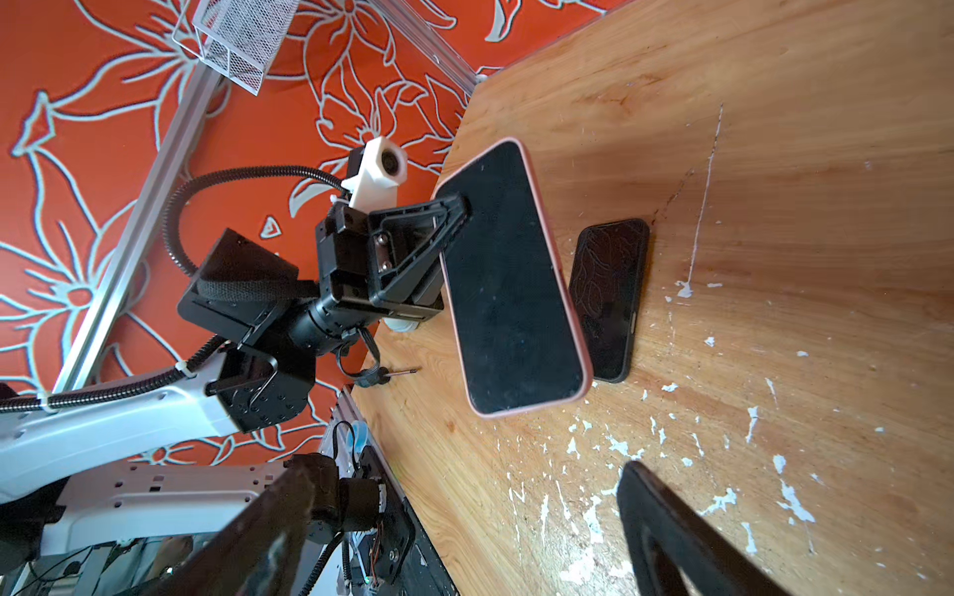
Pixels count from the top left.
lateral correction for the case at pixel (516, 277): 2.8 cm to the right.
fingertip plane to the case at pixel (516, 277): 12.2 cm.
the case at pixel (516, 277) vert. offset from the gripper axis, wrist cam: 0.4 cm up.
